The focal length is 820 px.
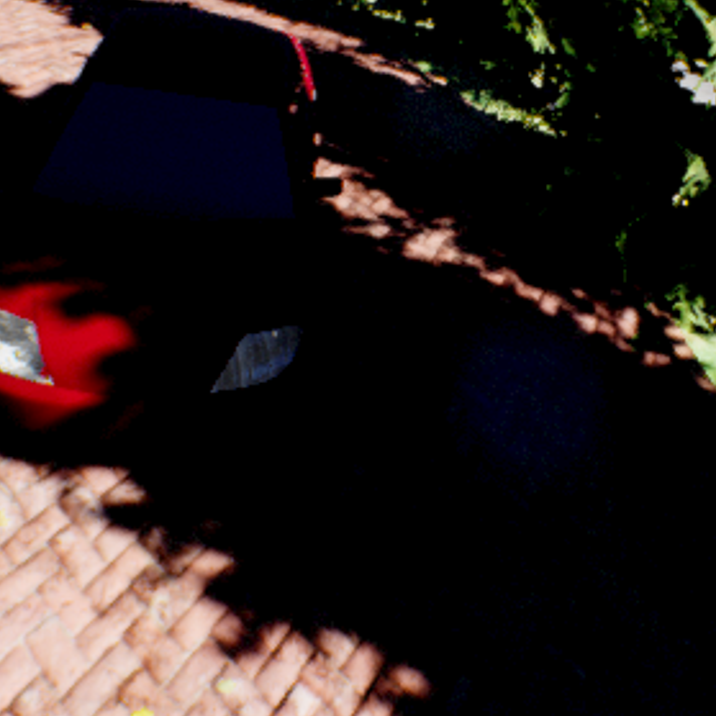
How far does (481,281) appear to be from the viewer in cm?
737

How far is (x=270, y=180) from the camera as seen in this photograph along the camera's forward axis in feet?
18.4

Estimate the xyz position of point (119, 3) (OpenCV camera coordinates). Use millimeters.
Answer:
(-3338, -5137, 11764)

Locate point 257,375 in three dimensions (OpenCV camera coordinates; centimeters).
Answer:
(-53, 6, 499)

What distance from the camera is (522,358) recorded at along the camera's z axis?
6589mm

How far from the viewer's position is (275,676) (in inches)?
173

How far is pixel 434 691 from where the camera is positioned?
4.42m

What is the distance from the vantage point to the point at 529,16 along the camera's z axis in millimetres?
10901

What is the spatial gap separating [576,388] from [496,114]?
19.4ft

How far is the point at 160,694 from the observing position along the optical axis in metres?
4.27

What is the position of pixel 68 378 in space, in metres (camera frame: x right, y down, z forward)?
(-1.48, 0.05, 4.74)

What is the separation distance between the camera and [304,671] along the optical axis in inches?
174

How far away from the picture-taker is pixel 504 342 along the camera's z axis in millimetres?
6708
